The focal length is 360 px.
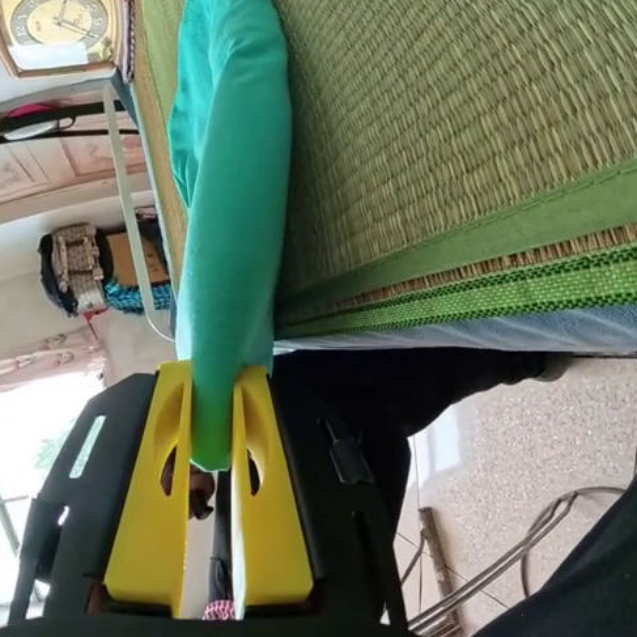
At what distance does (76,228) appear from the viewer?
74.23 inches

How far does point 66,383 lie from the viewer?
8.006 feet

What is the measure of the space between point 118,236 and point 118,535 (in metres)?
2.488

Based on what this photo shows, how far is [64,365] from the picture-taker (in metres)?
2.296

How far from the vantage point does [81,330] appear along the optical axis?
2.430m

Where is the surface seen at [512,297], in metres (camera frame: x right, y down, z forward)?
(0.069, -0.009, 0.125)

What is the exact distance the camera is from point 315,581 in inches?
2.25

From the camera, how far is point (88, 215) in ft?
6.188

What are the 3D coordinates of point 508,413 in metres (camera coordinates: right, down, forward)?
(0.416, 0.181, 0.733)

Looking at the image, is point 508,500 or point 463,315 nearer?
point 463,315

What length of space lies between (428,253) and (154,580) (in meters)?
0.147

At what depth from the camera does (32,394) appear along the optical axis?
230.2cm

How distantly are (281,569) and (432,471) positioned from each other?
1011 millimetres

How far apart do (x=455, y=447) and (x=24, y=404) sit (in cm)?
312.6

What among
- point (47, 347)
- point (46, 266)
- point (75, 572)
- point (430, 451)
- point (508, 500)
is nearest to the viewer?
point (75, 572)

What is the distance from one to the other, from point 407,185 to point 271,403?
4.41 inches

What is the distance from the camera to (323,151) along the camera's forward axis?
0.203 metres

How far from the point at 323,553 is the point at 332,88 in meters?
0.207

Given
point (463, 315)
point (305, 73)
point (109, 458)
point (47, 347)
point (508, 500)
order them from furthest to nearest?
point (47, 347) > point (508, 500) > point (305, 73) > point (463, 315) > point (109, 458)

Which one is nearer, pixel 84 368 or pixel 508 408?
pixel 508 408

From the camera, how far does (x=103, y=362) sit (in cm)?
246.6

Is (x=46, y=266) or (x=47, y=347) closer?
(x=46, y=266)

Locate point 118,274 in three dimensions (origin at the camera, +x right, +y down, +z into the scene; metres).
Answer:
(-1.243, -0.320, 2.067)
